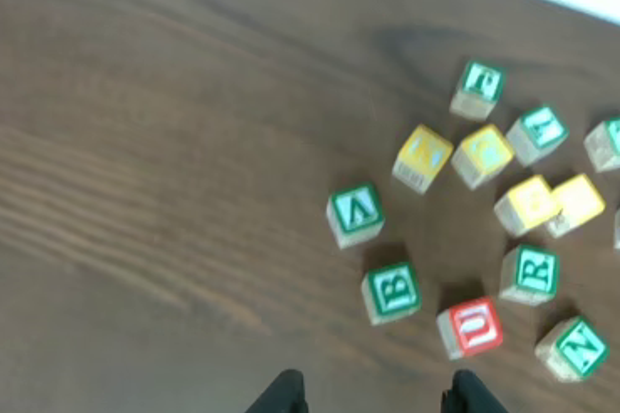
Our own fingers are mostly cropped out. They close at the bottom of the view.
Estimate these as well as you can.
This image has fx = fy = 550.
required lateral move for the cube @ (471,331)	Right.
side offset from the jaws to the wooden block @ (538,133)	Right: 123 millimeters.
the wooden block @ (538,133) offset from the jaw tips along pointing direction	317 millimeters.
